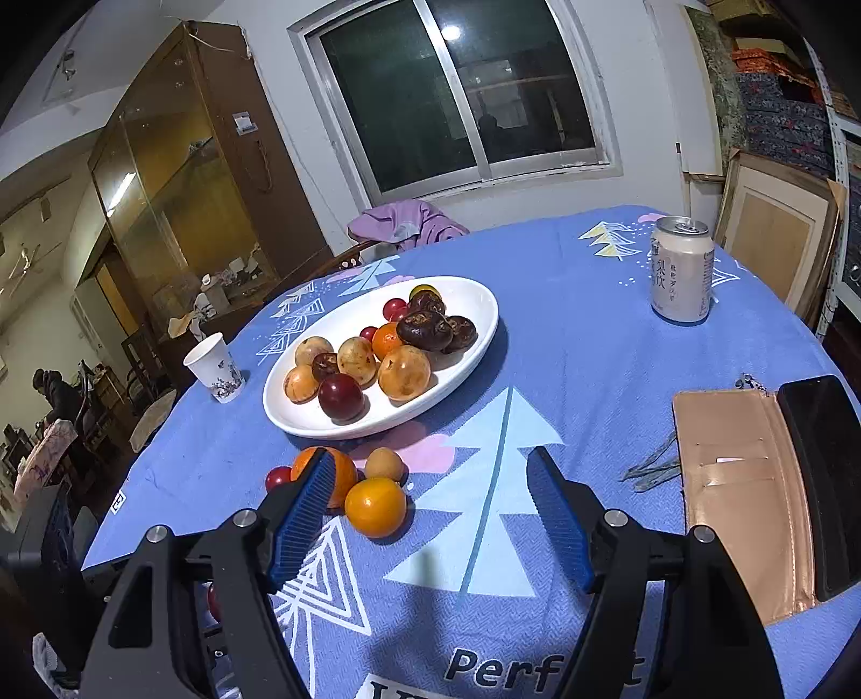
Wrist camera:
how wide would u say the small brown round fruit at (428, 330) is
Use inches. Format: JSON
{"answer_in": 1.8}

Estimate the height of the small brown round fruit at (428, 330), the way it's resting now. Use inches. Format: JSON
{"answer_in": 2.2}

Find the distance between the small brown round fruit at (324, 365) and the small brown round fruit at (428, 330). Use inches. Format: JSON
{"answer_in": 4.5}

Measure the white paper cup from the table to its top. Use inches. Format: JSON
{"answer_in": 3.1}

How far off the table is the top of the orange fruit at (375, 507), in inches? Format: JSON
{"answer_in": 1.3}

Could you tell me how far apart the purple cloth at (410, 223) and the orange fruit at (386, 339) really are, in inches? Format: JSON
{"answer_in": 35.9}

